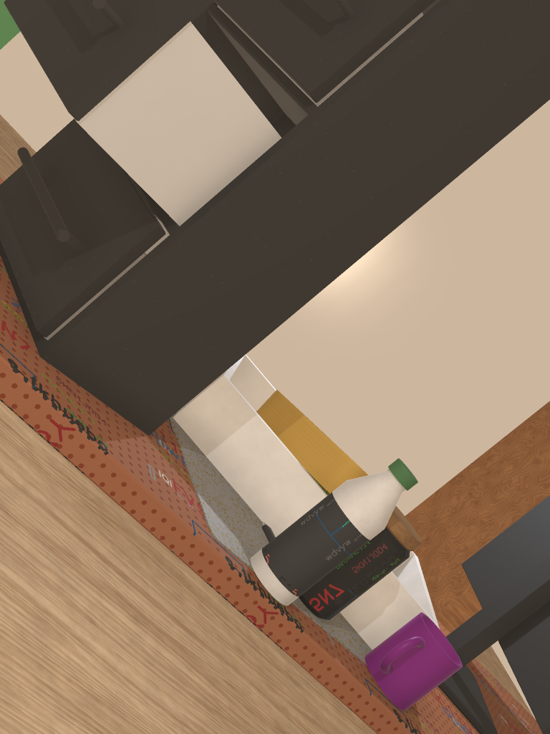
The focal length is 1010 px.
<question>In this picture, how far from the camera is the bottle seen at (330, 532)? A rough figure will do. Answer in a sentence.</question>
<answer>The distance between the lens and the bottle seen at (330, 532) is 96 cm.</answer>
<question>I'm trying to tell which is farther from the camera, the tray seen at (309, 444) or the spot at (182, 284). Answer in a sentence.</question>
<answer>In terms of distance to the camera, between the tray seen at (309, 444) and the spot at (182, 284) the larger belongs to the tray seen at (309, 444).</answer>
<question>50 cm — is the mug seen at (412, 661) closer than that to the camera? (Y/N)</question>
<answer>N.</answer>
